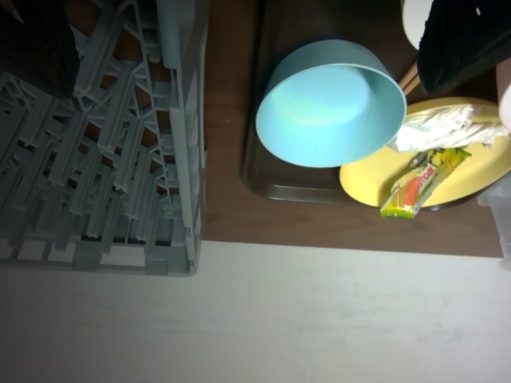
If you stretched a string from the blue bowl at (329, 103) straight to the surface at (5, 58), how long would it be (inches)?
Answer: Straight line: 11.1 inches.
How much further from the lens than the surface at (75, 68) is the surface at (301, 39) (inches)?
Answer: Around 6.7 inches deeper.
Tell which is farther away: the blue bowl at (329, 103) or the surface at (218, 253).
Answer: The surface at (218, 253).
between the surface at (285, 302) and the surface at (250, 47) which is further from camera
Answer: I'd go with the surface at (285, 302).
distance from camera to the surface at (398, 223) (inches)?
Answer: 21.0 inches.
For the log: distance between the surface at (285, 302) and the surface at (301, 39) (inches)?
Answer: They're about 16.4 inches apart.
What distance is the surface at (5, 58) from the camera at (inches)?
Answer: The depth is 2.8 inches.
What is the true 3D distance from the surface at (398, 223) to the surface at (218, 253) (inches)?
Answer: Close to 11.6 inches.
